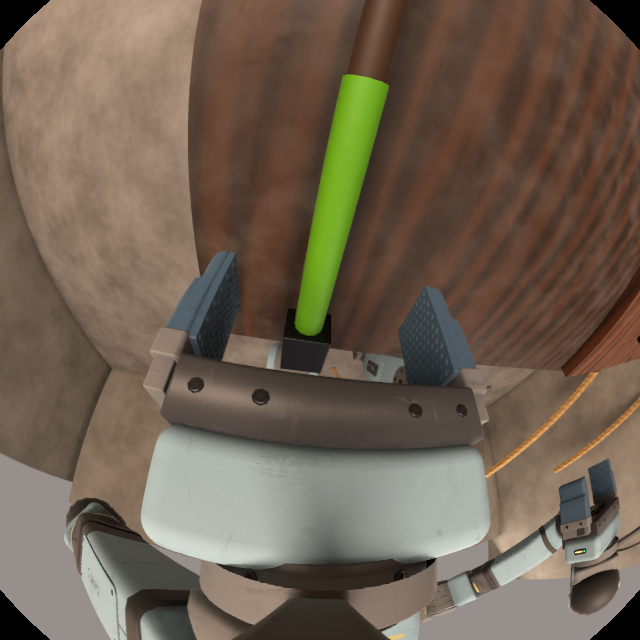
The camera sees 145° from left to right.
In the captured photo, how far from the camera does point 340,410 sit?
63mm

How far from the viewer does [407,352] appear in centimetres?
13.1

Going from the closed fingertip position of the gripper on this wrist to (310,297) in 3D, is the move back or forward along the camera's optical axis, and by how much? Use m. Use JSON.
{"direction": "forward", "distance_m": 0.093}

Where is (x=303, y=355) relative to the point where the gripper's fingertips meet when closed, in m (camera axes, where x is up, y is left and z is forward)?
(-0.051, 0.022, 0.142)

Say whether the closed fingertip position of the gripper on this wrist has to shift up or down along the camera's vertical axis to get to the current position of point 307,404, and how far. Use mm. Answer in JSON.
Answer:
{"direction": "down", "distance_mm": 34}

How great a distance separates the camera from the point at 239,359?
1390mm

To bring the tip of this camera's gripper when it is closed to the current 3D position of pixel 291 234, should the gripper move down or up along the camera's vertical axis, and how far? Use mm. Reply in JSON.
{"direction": "up", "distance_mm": 63}

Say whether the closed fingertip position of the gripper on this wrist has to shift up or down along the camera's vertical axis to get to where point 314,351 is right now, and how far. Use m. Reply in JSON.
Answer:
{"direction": "down", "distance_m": 0.046}

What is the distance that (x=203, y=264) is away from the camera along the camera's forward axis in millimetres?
240

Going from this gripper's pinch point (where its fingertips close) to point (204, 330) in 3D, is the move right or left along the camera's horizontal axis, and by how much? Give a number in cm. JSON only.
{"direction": "left", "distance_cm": 4.5}

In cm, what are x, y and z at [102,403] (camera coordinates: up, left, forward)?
(-66.3, 172.8, 139.8)

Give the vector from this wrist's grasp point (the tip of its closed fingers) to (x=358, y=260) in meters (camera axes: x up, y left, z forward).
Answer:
(0.044, -0.032, 0.102)

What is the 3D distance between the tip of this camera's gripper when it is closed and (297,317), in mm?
126

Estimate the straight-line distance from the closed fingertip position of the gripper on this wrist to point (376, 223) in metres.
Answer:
0.110

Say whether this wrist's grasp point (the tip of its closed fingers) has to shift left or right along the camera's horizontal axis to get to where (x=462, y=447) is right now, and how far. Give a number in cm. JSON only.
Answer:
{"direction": "right", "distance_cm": 3.8}

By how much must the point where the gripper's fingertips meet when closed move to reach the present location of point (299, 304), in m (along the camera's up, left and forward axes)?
(0.002, 0.024, 0.111)

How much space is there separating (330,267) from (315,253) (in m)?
0.017

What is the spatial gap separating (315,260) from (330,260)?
1.2cm

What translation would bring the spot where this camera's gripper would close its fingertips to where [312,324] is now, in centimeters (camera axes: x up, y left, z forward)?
(-1.7, 1.2, 11.8)

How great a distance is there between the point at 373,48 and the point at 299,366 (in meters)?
0.300
